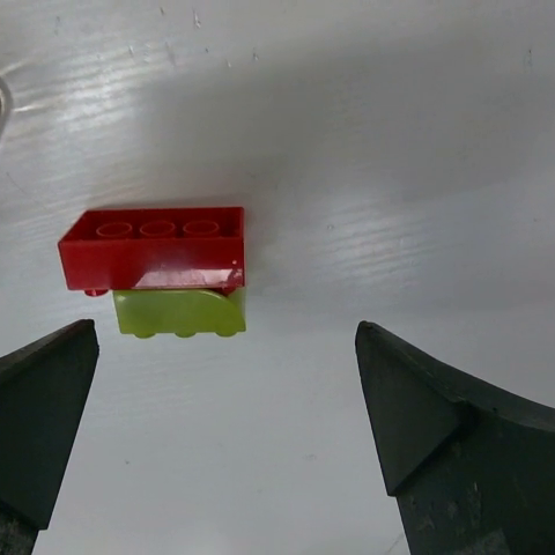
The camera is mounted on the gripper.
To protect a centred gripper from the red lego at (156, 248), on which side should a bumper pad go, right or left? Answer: left
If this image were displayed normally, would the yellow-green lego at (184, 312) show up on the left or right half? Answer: left
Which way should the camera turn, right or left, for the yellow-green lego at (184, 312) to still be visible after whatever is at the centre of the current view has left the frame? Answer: left
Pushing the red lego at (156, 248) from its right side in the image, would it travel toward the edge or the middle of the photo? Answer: the edge
